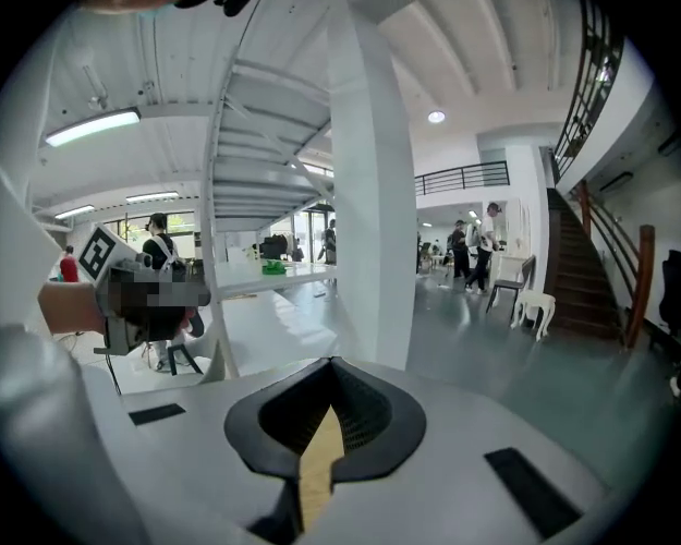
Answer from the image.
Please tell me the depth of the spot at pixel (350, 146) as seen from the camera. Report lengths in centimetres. roughly 51.5 cm
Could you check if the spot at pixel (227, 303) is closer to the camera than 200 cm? yep
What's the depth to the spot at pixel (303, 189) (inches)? roughly 32.1 in
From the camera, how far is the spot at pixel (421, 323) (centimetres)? roughly 186.0 cm
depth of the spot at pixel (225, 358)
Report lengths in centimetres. roughly 44.8 cm
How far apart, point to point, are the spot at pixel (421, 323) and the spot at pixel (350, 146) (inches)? roughly 77.4 in
